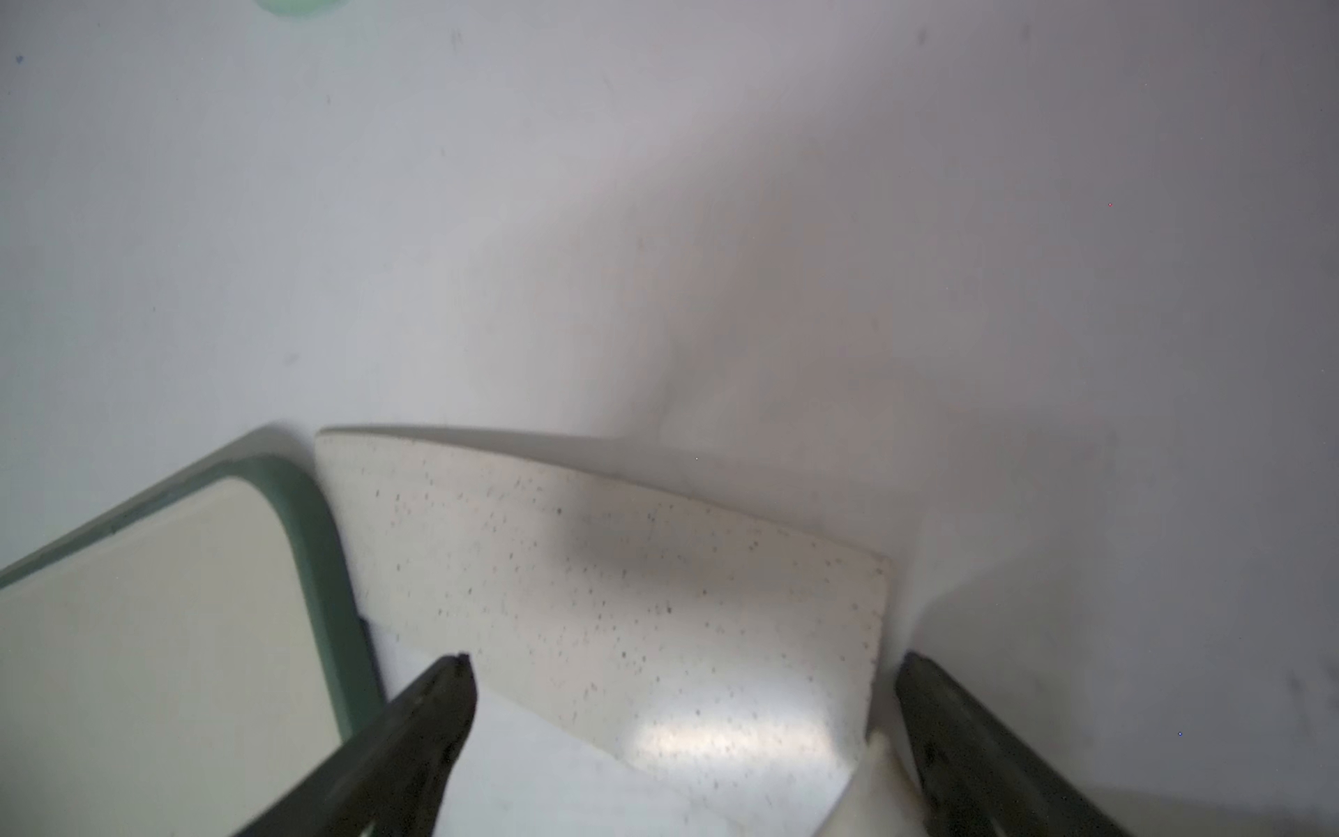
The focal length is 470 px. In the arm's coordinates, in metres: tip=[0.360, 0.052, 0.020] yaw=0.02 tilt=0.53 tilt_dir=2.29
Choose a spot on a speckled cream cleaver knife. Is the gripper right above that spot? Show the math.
Speckled cream cleaver knife: at (615, 615)
Where the gripper would land: (697, 640)
Gap right in the picture ≈ -0.022 m
Gap up in the picture ≈ 0.001 m
Picture right, in the arm's axes = (cos(yaw), sin(yaw)) = (cos(0.02), sin(0.02)) = (1.000, 0.020)
Picture up, in the arm's axes = (-sin(yaw), cos(yaw)) = (-0.020, 1.000)
Move = gap right * picture right + gap up * picture up = -0.022 * (1.000, 0.020) + 0.001 * (-0.020, 1.000) = (-0.022, 0.001) m
New position = tip + move = (0.360, 0.052) + (-0.022, 0.001) = (0.338, 0.053) m
Length of the move = sqrt((-0.022)^2 + 0.001^2) = 0.022 m
Lined up (within 0.02 m)? 0.022 >= 0.02, so no
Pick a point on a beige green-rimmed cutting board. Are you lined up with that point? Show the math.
Beige green-rimmed cutting board: at (145, 638)
Where the gripper would land: (697, 640)
Gap right in the picture ≈ -0.250 m
Gap up in the picture ≈ -0.047 m
Picture right, in the arm's axes = (cos(yaw), sin(yaw)) = (cos(0.02), sin(0.02)) = (1.000, 0.020)
Picture up, in the arm's axes = (-sin(yaw), cos(yaw)) = (-0.020, 1.000)
Move = gap right * picture right + gap up * picture up = -0.250 * (1.000, 0.020) + (-0.047) * (-0.020, 1.000) = (-0.249, -0.052) m
New position = tip + move = (0.360, 0.052) + (-0.249, -0.052) = (0.111, 0.000) m
Length of the move = sqrt((-0.249)^2 + (-0.052)^2) = 0.254 m
Lined up (within 0.02 m)? 0.254 >= 0.02, so no
